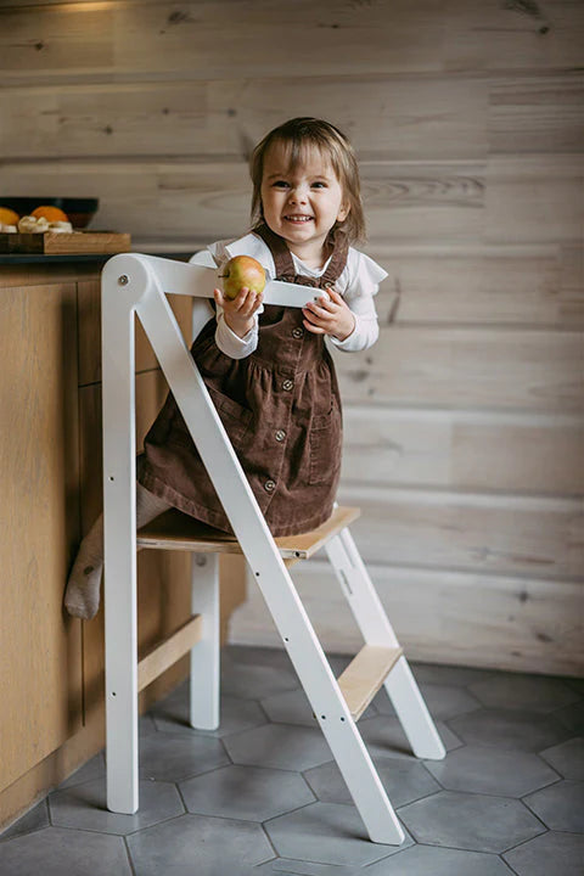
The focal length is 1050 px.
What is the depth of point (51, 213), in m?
2.197
